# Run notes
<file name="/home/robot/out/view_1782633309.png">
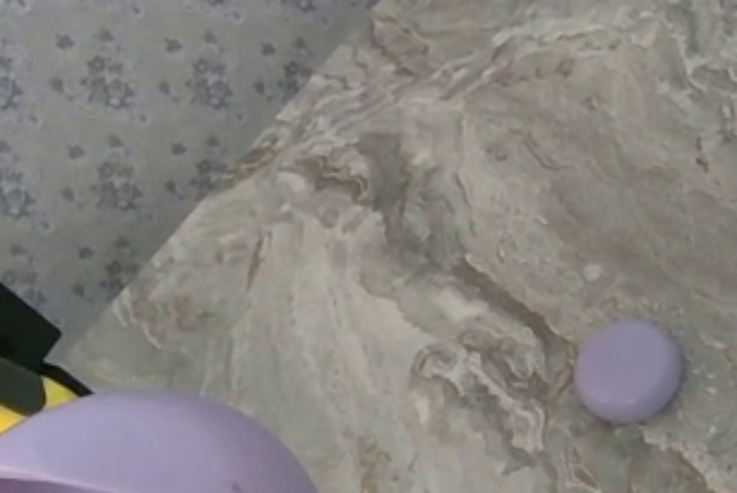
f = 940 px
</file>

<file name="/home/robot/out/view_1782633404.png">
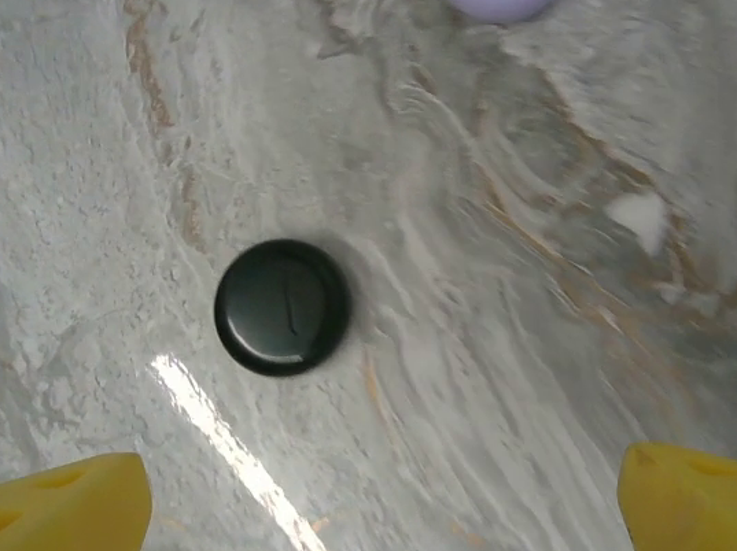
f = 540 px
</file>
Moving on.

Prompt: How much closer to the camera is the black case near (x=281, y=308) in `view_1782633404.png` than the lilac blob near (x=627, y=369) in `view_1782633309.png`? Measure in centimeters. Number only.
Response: 24.5

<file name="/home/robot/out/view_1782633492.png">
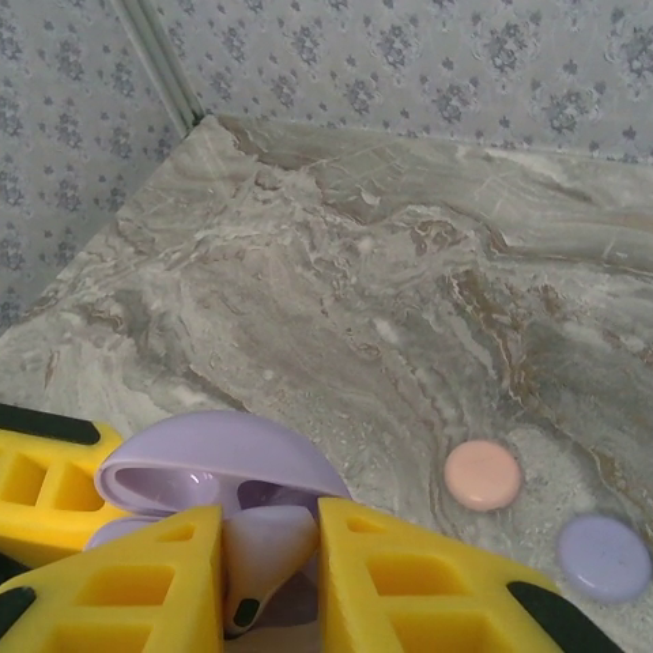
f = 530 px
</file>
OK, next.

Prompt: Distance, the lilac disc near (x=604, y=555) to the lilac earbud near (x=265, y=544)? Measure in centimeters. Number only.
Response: 32.5

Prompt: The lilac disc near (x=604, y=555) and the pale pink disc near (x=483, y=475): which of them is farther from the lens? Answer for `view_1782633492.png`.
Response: pale pink disc

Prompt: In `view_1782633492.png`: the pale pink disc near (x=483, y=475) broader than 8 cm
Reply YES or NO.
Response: NO.

